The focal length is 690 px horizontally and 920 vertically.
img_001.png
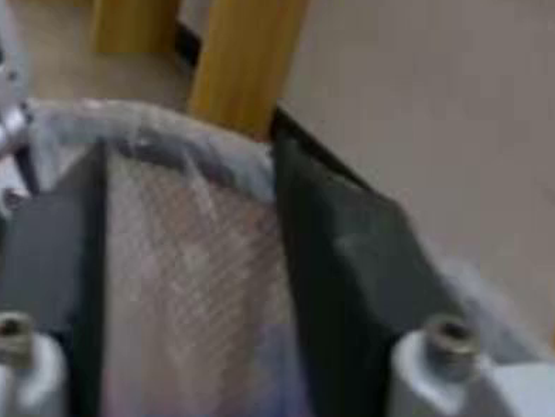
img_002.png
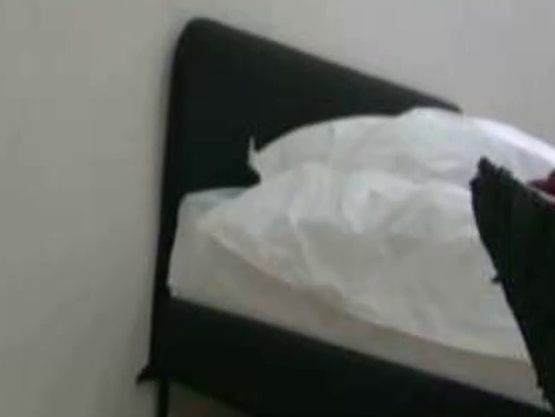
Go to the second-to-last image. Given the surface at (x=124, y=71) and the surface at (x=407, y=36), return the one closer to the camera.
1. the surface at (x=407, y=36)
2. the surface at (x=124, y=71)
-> 1
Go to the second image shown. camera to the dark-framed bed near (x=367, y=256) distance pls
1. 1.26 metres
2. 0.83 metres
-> 1
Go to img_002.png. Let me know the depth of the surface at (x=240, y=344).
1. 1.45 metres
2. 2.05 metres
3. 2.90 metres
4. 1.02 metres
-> 1
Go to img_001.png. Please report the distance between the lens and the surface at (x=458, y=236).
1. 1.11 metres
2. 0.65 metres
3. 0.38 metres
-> 1
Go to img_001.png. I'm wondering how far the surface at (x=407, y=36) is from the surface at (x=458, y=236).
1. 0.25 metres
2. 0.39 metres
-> 1
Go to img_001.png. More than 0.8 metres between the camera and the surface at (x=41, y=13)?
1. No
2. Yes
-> 2
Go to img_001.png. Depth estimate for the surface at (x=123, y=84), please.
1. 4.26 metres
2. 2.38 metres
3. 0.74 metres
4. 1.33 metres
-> 4
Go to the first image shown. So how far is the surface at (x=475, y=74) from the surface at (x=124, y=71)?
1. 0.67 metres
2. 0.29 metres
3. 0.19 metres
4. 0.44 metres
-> 1
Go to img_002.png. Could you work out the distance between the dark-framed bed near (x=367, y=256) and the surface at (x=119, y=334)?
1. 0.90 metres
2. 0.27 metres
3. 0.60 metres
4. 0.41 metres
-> 3
